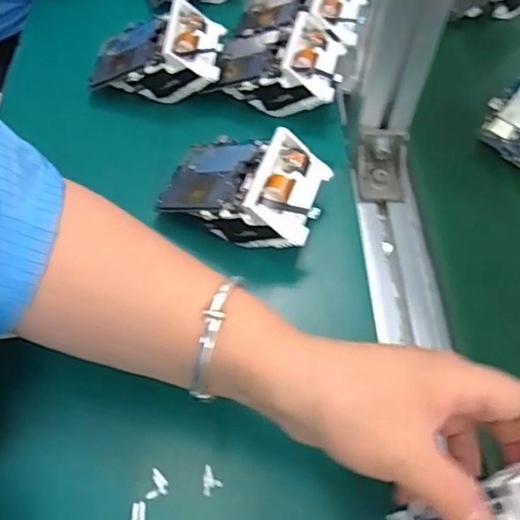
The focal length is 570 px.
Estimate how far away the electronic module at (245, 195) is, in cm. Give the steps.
Edges: (170, 178), (332, 178)
Actual size ~ 11.9 cm
Size in the image = 332 - 170 = 162 px
Distance = focal length * actual size / size in the image = 570 * 11.9 / 162 = 41.9 cm
